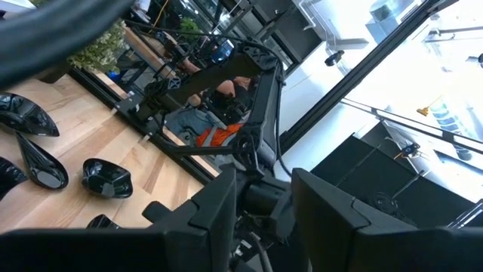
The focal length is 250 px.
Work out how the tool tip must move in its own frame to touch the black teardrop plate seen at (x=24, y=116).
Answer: Move the gripper 0.338 m left, 0.038 m down and 0.254 m forward.
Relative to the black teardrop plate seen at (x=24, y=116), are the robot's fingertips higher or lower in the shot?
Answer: In the shot, the robot's fingertips appear lower than the black teardrop plate seen at (x=24, y=116).
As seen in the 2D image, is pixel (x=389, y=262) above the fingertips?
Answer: No.
